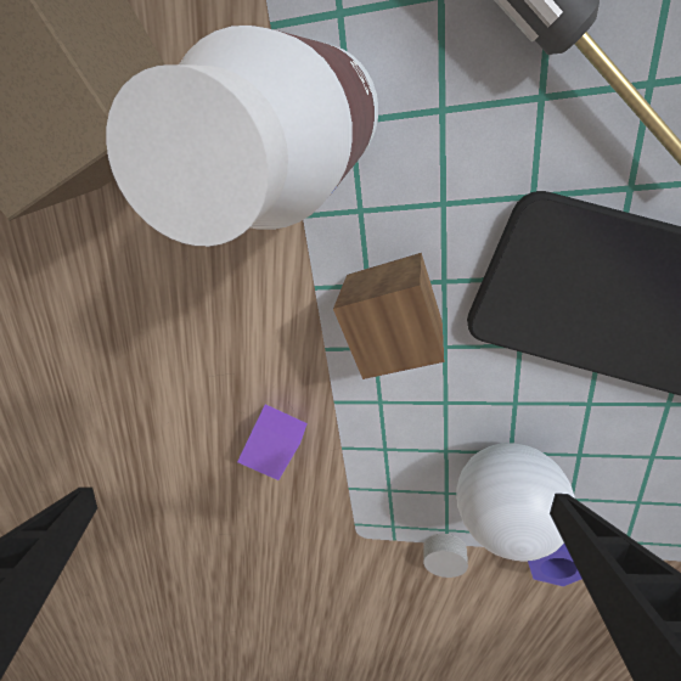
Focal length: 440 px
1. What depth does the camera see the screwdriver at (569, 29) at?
137 mm.
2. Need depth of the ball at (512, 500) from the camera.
204 mm.
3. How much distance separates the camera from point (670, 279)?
179 mm.
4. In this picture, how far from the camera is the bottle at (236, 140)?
75 mm.
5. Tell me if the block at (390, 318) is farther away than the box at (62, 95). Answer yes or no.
Yes.
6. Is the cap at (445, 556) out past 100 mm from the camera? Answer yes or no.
Yes.
